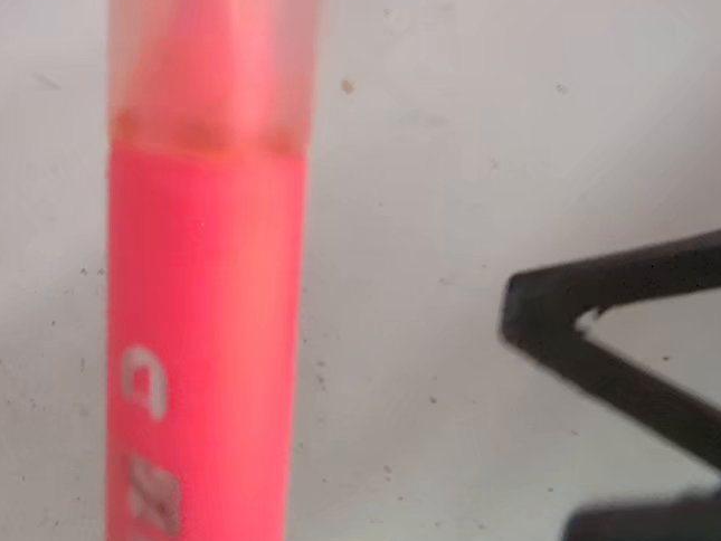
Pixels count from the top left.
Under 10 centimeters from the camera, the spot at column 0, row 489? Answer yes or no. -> no
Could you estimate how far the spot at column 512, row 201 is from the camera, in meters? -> 0.372
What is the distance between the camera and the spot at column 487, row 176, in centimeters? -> 37.5
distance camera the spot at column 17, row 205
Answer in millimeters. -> 264
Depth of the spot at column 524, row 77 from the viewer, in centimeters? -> 42.3
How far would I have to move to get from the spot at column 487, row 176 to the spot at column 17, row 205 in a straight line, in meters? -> 0.217
